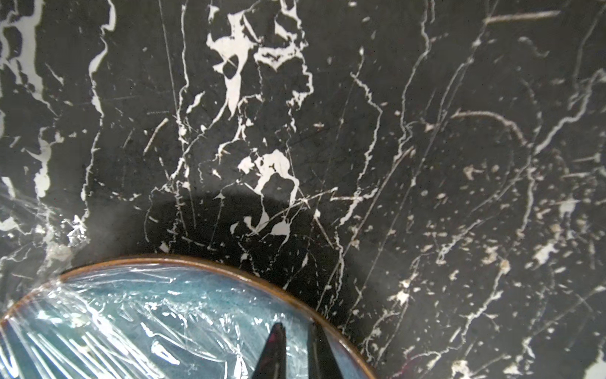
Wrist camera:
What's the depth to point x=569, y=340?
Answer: 5.0 inches
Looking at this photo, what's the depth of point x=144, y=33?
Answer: 4.5 inches
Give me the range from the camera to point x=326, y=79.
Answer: 4.5 inches
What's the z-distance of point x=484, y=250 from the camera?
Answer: 4.8 inches
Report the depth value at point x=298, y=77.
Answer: 4.5 inches
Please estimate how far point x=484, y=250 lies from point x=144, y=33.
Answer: 7.3 inches
